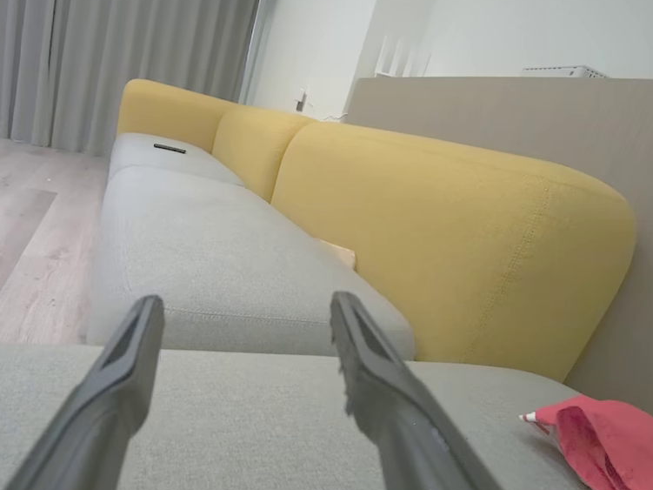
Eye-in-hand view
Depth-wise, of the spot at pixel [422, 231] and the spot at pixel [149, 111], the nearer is the spot at pixel [422, 231].
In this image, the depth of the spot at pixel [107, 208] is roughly 43.4 inches.
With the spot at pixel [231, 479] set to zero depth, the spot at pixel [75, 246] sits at 47.3 inches.
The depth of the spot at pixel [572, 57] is 55.8 inches.
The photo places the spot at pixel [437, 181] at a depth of 37.4 inches.
